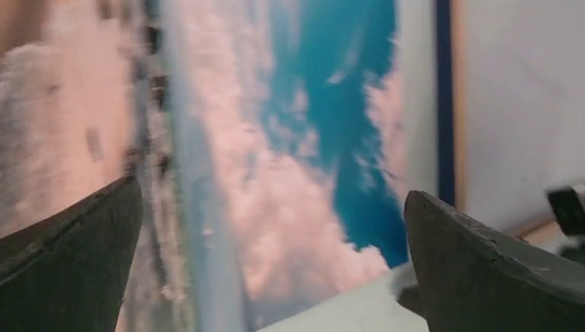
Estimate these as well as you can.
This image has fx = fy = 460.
Q1. Give me the range from the camera to pixel (386, 206). Reply in plain English.
A1. The camera is 37.1 cm from pixel (386, 206).

Q2. Give me the range from the camera to pixel (136, 173). Reply in plain English.
A2. The camera is 24.3 cm from pixel (136, 173).

Q3. Give me the range from the camera to pixel (386, 253). Reply in plain English.
A3. The camera is 37.7 cm from pixel (386, 253).

Q4. Give me the range from the camera to pixel (536, 98). Reply in plain English.
A4. The camera is 50.9 cm from pixel (536, 98).

